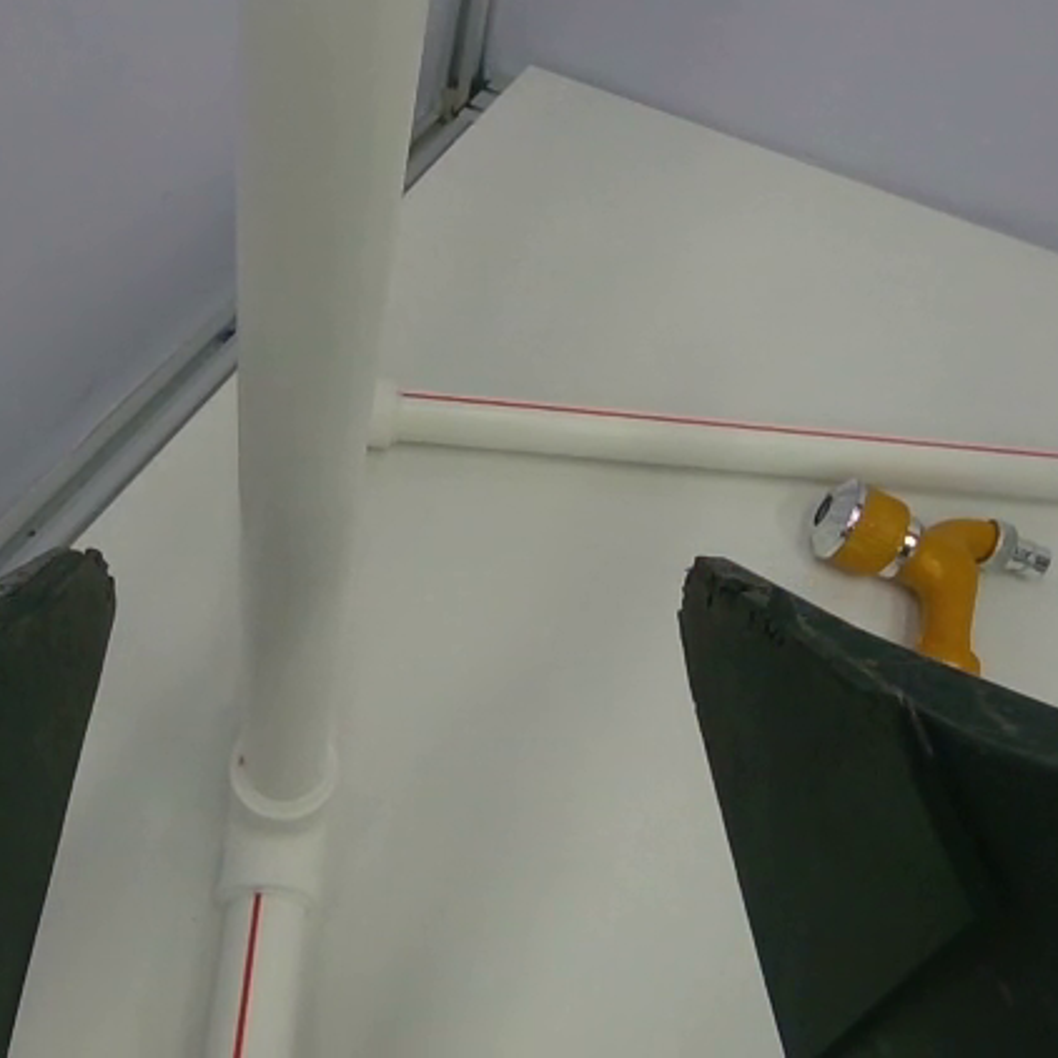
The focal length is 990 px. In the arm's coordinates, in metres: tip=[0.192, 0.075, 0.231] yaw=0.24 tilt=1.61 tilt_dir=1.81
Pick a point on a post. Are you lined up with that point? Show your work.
Post: pixel (327, 357)
Spot straight below the gripper: (326, 976)
Offset right in the image ≈ -0.013 m
Offset up in the image ≈ 0.057 m
Image right, in the arm's axes = (cos(yaw), sin(yaw)) = (cos(0.24), sin(0.24)) = (0.971, 0.238)
Image up, in the arm's axes = (-sin(yaw), cos(yaw)) = (-0.238, 0.971)
Move = offset right · image right + offset up · image up = -0.013 · (0.971, 0.238) + 0.057 · (-0.238, 0.971) = (-0.026, 0.052) m
Goal = tip + move = (0.192, 0.075) + (-0.026, 0.052) = (0.166, 0.127) m
Length of the move = √((-0.026)² + 0.052²) = 0.058 m
Lined up (within 0.02 m)? 0.058 ≥ 0.02, so no
